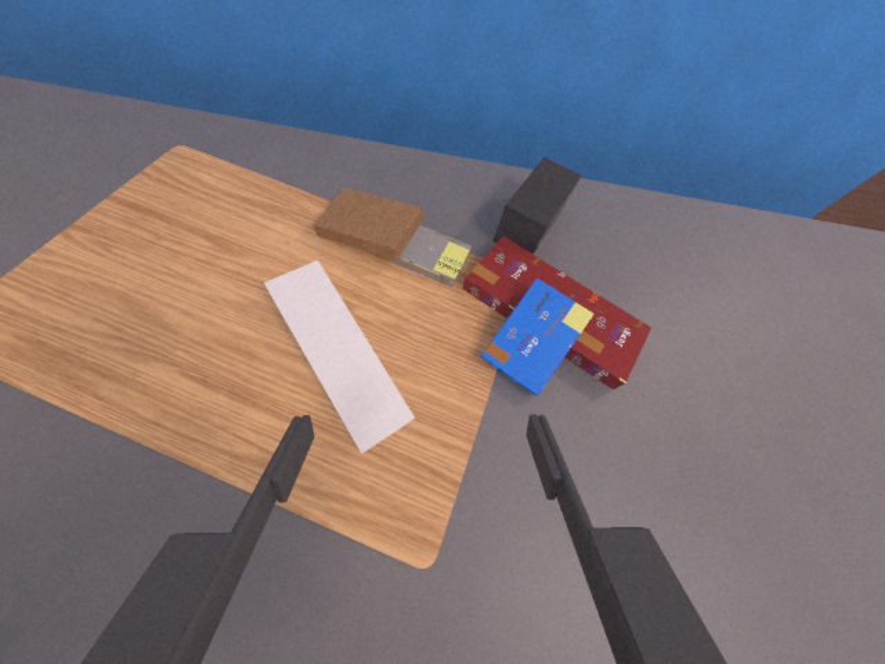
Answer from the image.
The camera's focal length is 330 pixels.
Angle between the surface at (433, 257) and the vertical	90 deg
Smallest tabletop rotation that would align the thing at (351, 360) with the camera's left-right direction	55 deg
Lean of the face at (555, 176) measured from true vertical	90 deg
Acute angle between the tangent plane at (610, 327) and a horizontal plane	0 deg
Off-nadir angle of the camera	28 deg
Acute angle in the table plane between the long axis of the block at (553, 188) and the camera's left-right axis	58 deg
